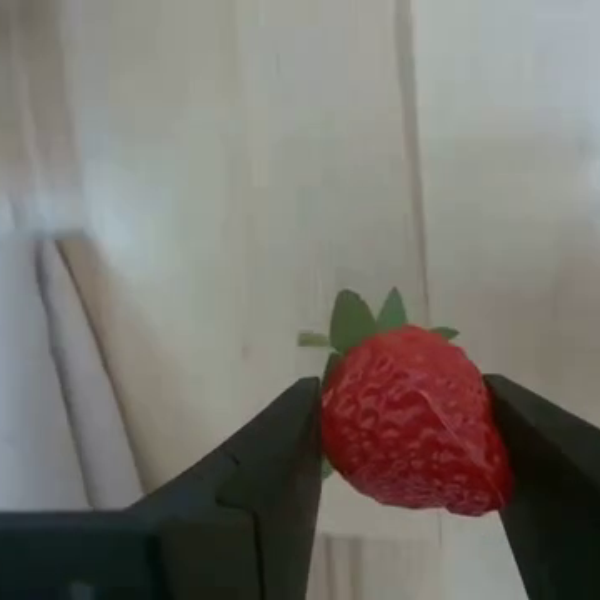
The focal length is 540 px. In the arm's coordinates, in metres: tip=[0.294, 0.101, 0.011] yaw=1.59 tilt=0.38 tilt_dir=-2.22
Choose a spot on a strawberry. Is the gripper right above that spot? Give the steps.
Strawberry: pixel (410, 419)
Spot straight below the gripper: (403, 396)
Offset right in the picture ≈ 0.006 m
Offset up in the picture ≈ 0.004 m
Picture right, in the arm's axes = (cos(yaw), sin(yaw)) = (cos(1.59), sin(1.59)) = (-0.019, 1.000)
Picture up, in the arm's axes = (-sin(yaw), cos(yaw)) = (-1.000, -0.019)
Move = offset right · picture right + offset up · picture up = 0.006 · (-0.019, 1.000) + 0.004 · (-1.000, -0.019) = (-0.004, 0.006) m
New position = tip + move = (0.294, 0.101) + (-0.004, 0.006) = (0.290, 0.107) m
Distance to move = √((-0.004)² + 0.006²) = 0.007 m
Lined up (within 0.02 m)? 0.007 < 0.02, so yes
